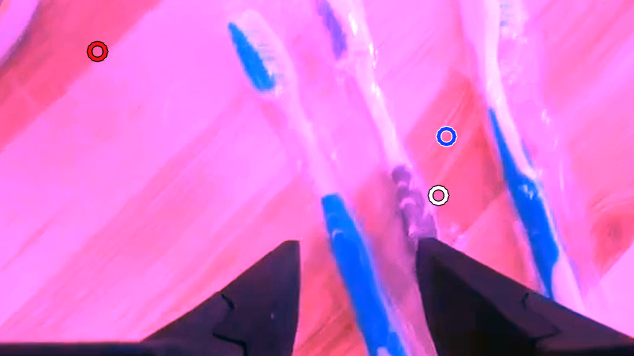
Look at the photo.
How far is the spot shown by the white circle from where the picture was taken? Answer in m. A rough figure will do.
0.14
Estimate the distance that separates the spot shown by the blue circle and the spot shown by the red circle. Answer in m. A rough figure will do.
0.12
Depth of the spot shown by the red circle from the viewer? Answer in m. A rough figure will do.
0.14
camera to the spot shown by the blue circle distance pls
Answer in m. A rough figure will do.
0.14
